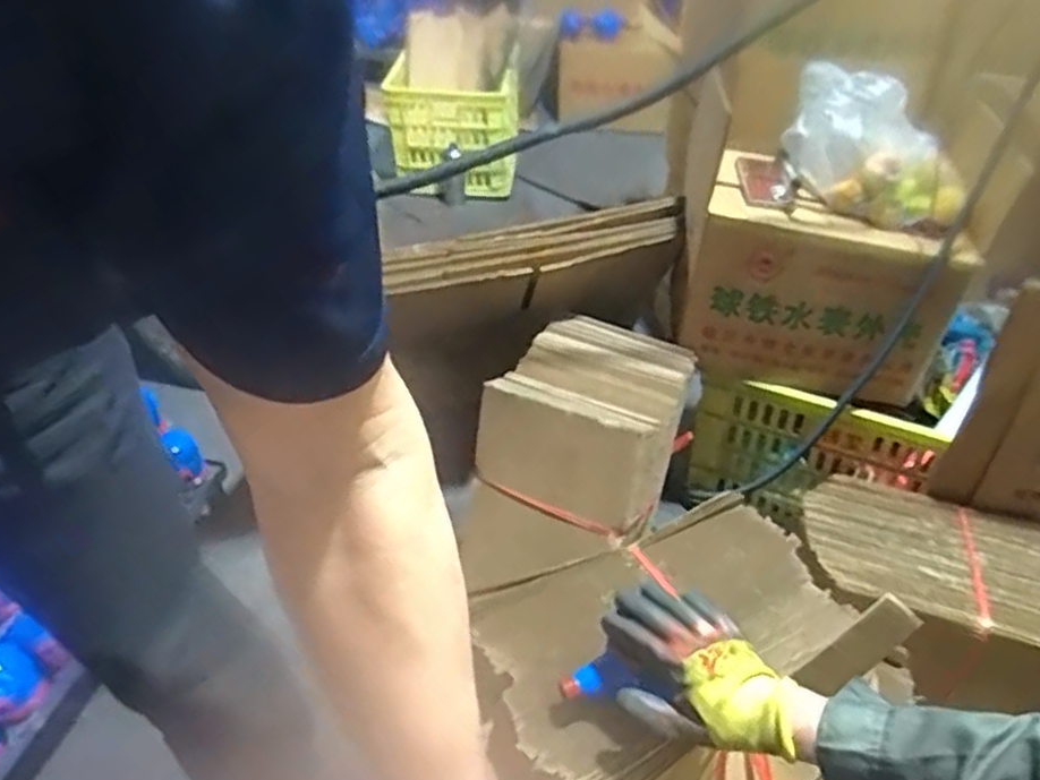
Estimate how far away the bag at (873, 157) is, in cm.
129.1
